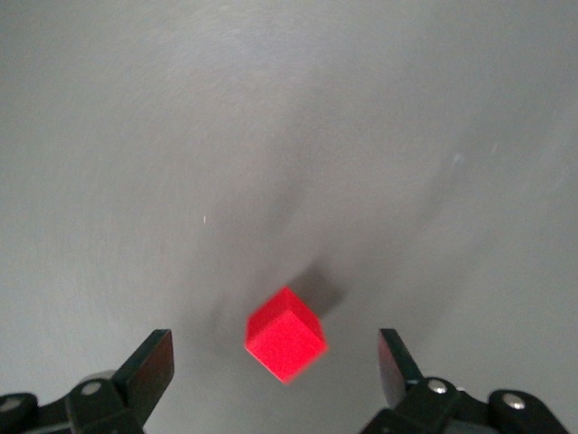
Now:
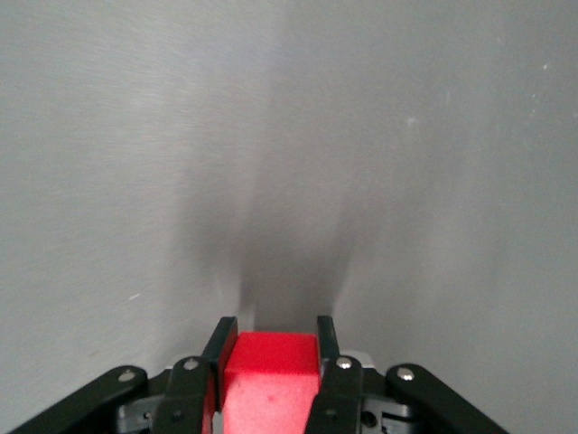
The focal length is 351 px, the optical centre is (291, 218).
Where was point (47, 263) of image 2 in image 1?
[149, 173]
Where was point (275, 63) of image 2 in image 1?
[368, 77]
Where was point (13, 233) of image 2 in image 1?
[134, 143]
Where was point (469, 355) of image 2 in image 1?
[433, 351]
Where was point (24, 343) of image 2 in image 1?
[116, 225]
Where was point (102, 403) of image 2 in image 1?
on the gripper
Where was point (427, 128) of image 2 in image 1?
[468, 167]
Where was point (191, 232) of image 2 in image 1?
[260, 186]
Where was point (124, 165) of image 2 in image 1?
[228, 118]
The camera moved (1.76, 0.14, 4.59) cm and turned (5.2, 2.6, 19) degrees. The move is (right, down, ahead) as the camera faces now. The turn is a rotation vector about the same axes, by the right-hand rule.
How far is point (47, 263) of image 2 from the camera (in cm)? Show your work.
Same point in image 1: (149, 173)
Lens distortion: small
Without the rotation = (149, 173) rotated by (-5.2, -2.6, -19) degrees = (129, 256)
Parallax in x = 129 − 47 = 82 px
Pixels from centre = 129 − 291 = -162 px
Depth = (focal length × move right − pixels from centre × move ahead) / parallax = (351 × 1.76 − (-162) × 4.59) / 82 = (617.76 − (-743.58)) / 82 = 1361.34 / 82 = 16.6 cm
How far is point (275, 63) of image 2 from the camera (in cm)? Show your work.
Same point in image 1: (368, 77)
Lens distortion: small
Without the rotation = (368, 77) rotated by (-5.2, -2.6, -19) degrees = (307, 99)
Parallax in y = 99 − 63 = 36 px
Pixels from centre = 99 − 218 = -119 px
Depth = (focal length × move down − pixels from centre × move ahead) / parallax = (351 × 0.14 − (-119) × 4.59) / 36 = (49.14 − (-546.21)) / 36 = 595.35 / 36 = 16.5 cm
